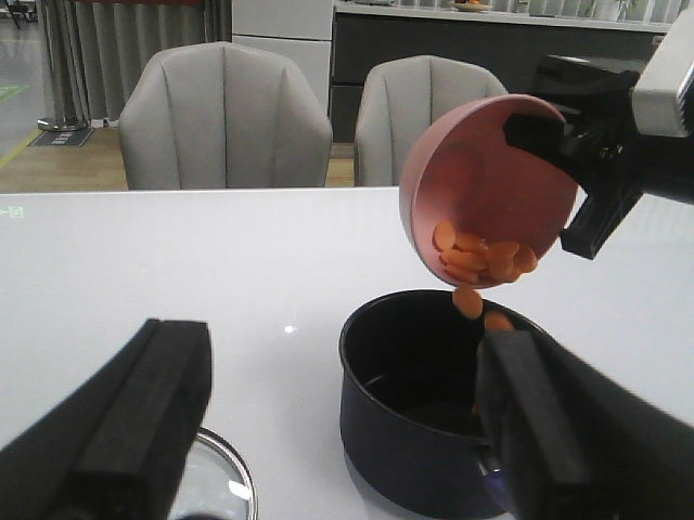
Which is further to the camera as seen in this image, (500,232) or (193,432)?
(500,232)

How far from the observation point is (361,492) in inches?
14.93

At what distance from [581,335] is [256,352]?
344 millimetres

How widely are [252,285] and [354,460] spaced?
275mm

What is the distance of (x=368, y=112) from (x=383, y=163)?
0.130 meters

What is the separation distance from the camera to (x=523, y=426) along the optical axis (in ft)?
0.286

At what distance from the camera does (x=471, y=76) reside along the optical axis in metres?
1.395

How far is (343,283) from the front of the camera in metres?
0.638

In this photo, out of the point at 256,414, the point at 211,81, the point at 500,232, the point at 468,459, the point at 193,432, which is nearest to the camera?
the point at 193,432

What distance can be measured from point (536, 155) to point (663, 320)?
0.386m

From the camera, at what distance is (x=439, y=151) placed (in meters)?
0.367

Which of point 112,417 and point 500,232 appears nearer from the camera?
point 112,417

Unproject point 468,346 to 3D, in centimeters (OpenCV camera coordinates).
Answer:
(10.4, 9.5, 45.9)

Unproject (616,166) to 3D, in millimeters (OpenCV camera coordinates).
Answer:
(152, -39, 303)

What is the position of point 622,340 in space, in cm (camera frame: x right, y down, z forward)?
(29.3, 11.2, 57.1)

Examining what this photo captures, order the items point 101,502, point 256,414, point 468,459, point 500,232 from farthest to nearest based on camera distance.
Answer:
point 256,414, point 500,232, point 468,459, point 101,502

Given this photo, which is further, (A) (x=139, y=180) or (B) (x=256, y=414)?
(A) (x=139, y=180)

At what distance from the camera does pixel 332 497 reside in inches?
14.74

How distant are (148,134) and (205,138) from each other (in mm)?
147

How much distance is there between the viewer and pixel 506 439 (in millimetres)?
93

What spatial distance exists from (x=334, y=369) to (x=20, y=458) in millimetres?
432

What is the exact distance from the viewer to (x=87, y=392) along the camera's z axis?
0.272 ft

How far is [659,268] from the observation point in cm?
73.7
